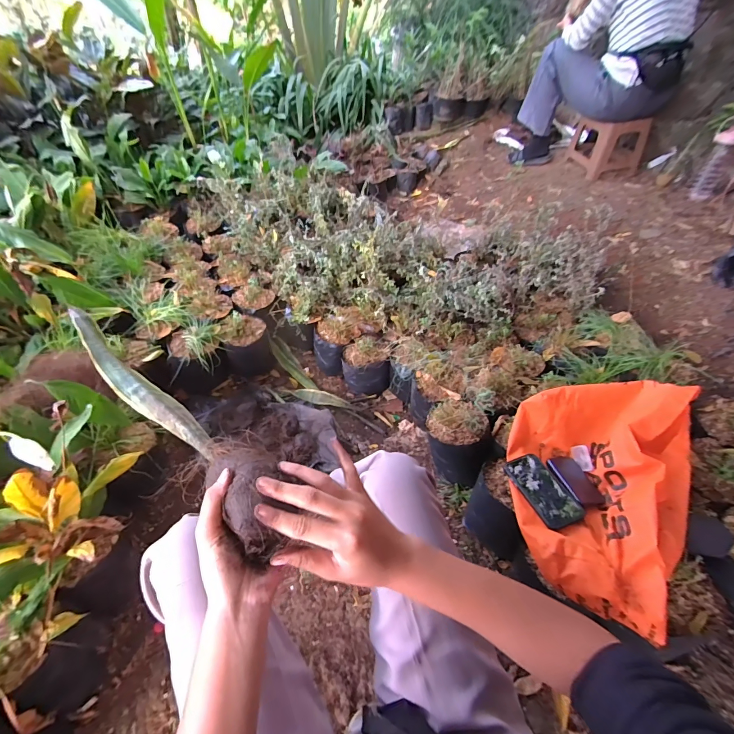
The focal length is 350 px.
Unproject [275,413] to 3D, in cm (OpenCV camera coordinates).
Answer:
(-28.7, 14.5, 111.6)

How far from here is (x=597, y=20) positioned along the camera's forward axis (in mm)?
1542

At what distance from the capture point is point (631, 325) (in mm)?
991

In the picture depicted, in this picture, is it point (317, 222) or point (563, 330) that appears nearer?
point (563, 330)

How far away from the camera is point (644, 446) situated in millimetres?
664

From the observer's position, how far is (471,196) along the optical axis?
6.447ft

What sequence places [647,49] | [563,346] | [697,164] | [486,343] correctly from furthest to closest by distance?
[697,164]
[647,49]
[486,343]
[563,346]

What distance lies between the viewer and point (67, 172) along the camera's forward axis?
1330mm

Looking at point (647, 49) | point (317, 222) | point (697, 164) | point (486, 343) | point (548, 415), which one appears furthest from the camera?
point (697, 164)

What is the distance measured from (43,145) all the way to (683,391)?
7.169 ft

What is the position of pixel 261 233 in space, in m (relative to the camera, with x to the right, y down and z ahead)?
(-0.419, -0.531, 1.405)

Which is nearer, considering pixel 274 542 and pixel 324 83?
pixel 274 542

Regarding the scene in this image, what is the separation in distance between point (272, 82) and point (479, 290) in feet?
5.820

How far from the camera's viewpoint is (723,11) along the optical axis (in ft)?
5.611

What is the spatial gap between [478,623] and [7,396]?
994 millimetres

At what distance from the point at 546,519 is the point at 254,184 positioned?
1645 millimetres

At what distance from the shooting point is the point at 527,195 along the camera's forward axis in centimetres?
189.0

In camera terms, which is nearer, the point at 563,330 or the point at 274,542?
the point at 274,542

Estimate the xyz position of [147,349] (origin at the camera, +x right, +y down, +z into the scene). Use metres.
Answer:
(-0.653, -0.053, 1.057)

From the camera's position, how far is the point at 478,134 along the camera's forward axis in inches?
86.24

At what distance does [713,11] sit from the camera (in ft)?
5.526

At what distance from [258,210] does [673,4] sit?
77.79 inches

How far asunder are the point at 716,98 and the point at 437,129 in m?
1.417
